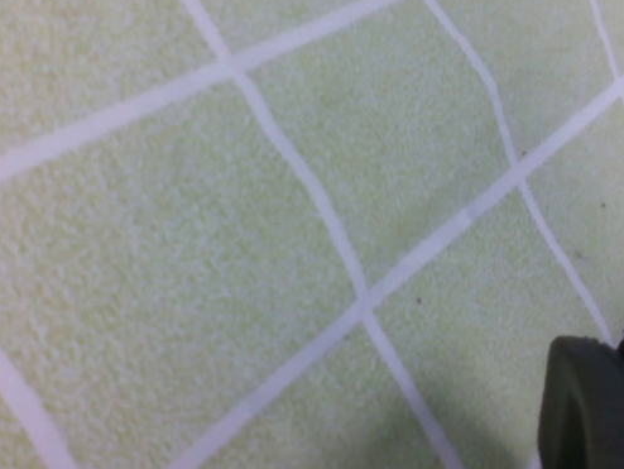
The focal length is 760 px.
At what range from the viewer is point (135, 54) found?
0.100 m

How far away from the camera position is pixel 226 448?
0.095 m

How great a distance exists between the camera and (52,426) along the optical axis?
0.274 feet

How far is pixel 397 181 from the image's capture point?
0.122m

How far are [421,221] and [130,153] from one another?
0.050m

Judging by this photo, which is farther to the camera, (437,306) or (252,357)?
(437,306)

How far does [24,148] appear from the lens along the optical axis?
8.9 cm

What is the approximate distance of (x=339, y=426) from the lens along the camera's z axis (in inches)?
4.16

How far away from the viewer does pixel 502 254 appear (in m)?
0.135

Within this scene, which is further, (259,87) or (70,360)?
(259,87)

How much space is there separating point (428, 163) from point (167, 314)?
0.180 ft

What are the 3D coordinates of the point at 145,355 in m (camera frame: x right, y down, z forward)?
(-0.020, 0.015, 0.091)

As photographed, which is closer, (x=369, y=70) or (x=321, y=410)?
(x=321, y=410)

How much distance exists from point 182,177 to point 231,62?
2.0 cm

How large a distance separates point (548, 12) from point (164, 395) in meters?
0.116

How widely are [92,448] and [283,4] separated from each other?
0.228 ft

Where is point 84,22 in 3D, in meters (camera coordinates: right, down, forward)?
(-0.029, -0.027, 0.097)

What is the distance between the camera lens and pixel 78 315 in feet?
0.289

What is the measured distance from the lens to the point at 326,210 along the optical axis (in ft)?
0.369

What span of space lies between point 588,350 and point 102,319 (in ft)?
0.215

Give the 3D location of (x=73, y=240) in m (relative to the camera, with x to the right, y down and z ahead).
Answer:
(-0.028, 0.001, 0.090)
